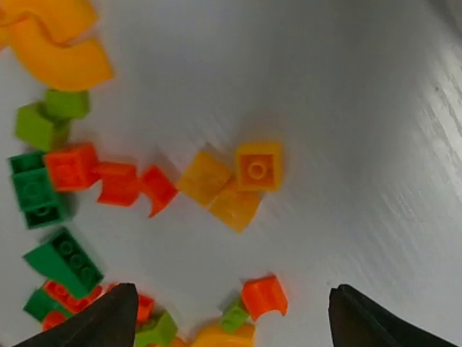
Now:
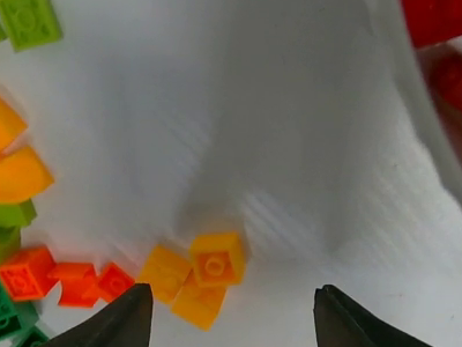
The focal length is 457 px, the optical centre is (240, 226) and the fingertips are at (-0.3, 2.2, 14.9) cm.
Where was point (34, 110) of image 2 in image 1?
[107, 2]
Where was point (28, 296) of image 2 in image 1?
[71, 187]
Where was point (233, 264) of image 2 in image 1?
[274, 170]
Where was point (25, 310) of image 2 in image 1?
[63, 204]
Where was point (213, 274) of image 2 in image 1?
[254, 178]
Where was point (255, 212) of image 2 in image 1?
[303, 122]
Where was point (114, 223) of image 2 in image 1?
[164, 125]
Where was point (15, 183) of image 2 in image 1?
[79, 72]
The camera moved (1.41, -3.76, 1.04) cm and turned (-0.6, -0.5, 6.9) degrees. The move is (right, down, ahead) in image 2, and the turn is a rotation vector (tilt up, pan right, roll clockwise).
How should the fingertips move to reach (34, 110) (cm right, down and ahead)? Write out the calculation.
In image 1: (107, 2)
Lens distortion: small
With the camera's turn undone = (107, 2) rotated by (0.6, 0.5, -6.9) degrees = (84, 14)
Shift in y = 14 − 110 = -96 px
Pixels from centre = 14 − 226 = -212 px
Depth = (focal length × move down − pixels from centre × move ahead) / shift = (457 × (-3.76) − (-212) × 1.04) / (-96) = (-1718.32 − (-220.48)) / (-96) = -1497.84 / (-96) = 15.6 cm
Right of the camera = (x − centre x) × depth / focal length = (34 − 240) × 15.6 / 457 = -7.0 cm
Down from the camera = (y − centre y) × depth / focal length = (110 − 226) × 15.6 / 457 = -4.0 cm
From the fingertips = (right, down, depth) − fingertips = (-7.0, -4.0, 15.6) − (-0.3, 2.2, 14.9) = (-6.7, -6.2, 0.7) cm
Is that point where the fingertips would close? no
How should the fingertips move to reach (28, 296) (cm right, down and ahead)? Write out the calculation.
In image 1: (71, 187)
Lens distortion: small
With the camera's turn undone = (71, 187) rotated by (0.6, 0.5, -6.9) degrees = (72, 203)
Shift in y = 203 − 296 = -93 px
Pixels from centre = 203 − 226 = -23 px
Depth = (focal length × move down − pixels from centre × move ahead) / shift = (457 × (-3.76) − (-23) × 1.04) / (-93) = (-1718.32 − (-23.92)) / (-93) = -1694.4 / (-93) = 18.2 cm
Right of the camera = (x − centre x) × depth / focal length = (28 − 240) × 18.2 / 457 = -8.4 cm
Down from the camera = (y − centre y) × depth / focal length = (296 − 226) × 18.2 / 457 = 2.8 cm
From the fingertips = (right, down, depth) − fingertips = (-8.4, 2.8, 18.2) − (-0.3, 2.2, 14.9) = (-8.1, 0.6, 3.3) cm
Is that point where the fingertips would close? no
